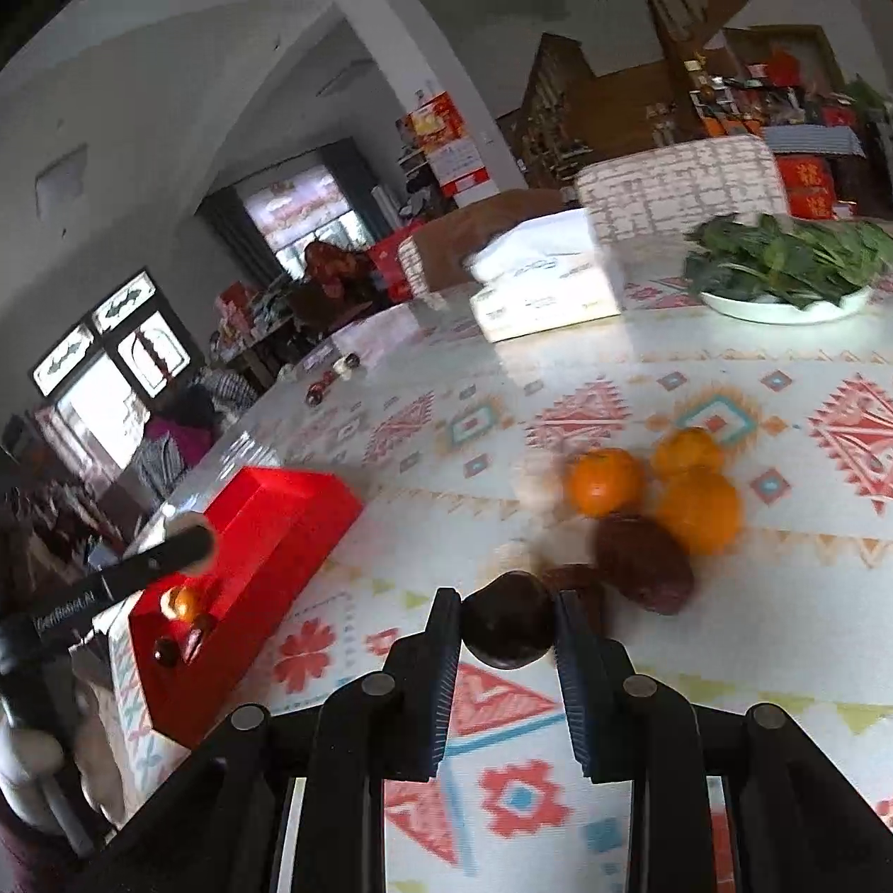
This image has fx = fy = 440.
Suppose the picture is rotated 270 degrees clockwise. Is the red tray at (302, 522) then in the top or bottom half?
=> bottom
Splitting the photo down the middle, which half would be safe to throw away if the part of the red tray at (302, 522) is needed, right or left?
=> right
